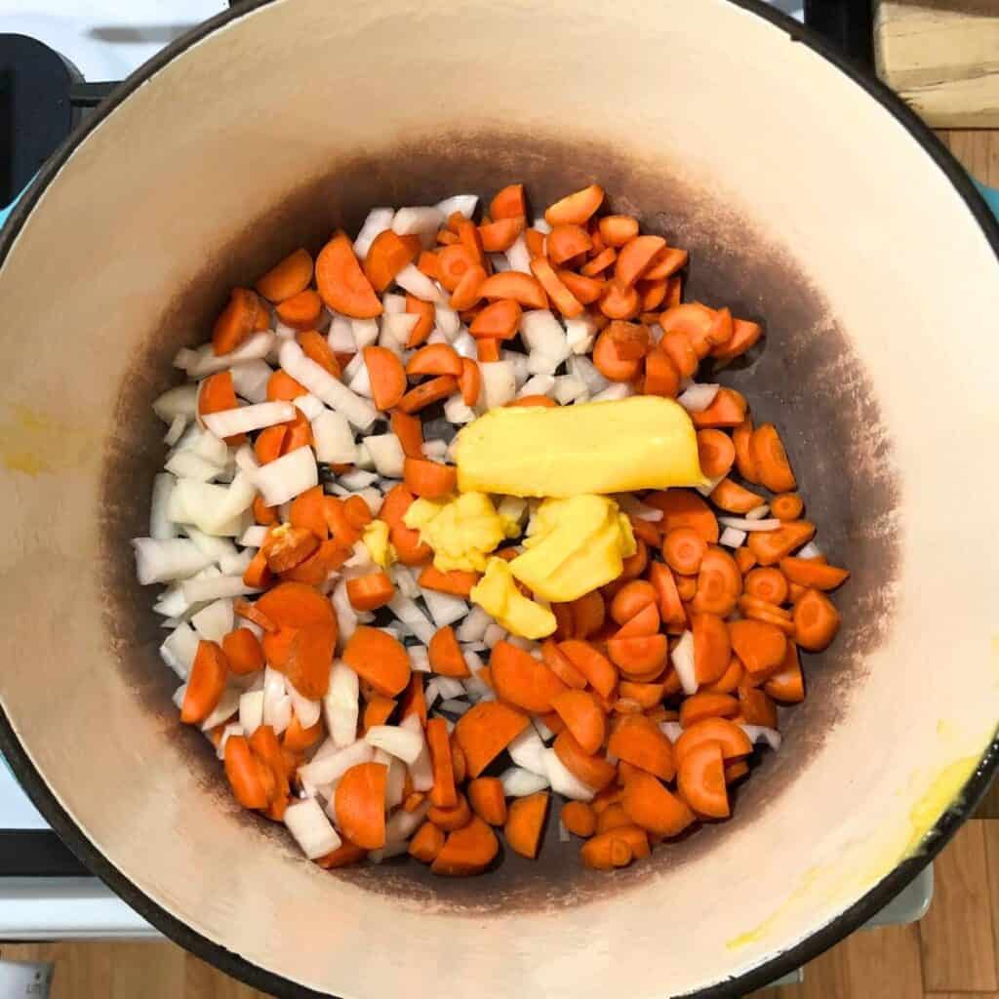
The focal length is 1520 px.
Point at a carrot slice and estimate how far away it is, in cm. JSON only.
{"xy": [363, 804], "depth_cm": 41.2}
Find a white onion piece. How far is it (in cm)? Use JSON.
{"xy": [326, 385], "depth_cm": 45.0}
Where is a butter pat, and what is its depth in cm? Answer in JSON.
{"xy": [579, 450], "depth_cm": 41.6}
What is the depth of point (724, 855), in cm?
40.5
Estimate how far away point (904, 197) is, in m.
0.39
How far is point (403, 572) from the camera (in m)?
0.45
